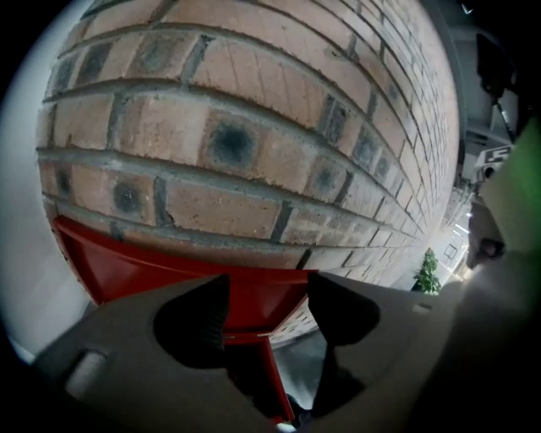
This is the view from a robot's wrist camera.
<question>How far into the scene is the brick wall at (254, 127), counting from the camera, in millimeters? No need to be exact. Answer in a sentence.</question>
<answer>Relative to the camera, the brick wall at (254, 127) sits at a depth of 91 mm.</answer>
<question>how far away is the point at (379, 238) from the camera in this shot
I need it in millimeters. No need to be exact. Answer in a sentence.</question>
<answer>The range from the camera to the point at (379, 238) is 260 mm.</answer>
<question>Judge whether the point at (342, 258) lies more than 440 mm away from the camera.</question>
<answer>no</answer>
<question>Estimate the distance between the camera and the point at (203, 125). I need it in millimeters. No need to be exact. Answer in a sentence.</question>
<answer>The point at (203, 125) appears at a camera distance of 79 mm.</answer>
